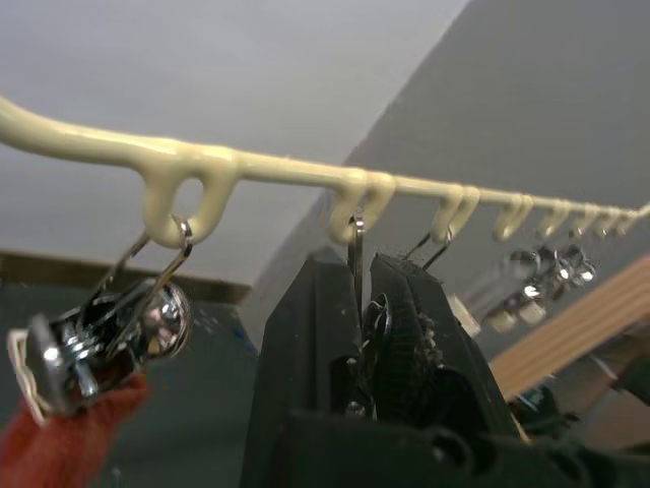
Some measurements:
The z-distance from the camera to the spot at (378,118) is 988 millimeters.
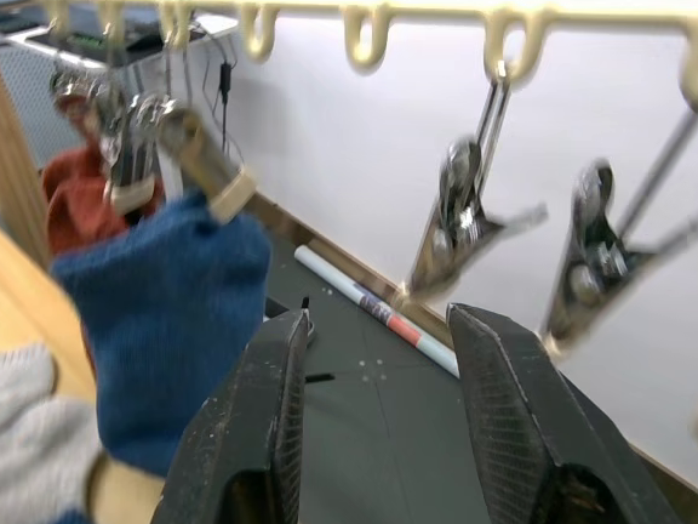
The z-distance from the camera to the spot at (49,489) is 260 millimeters.
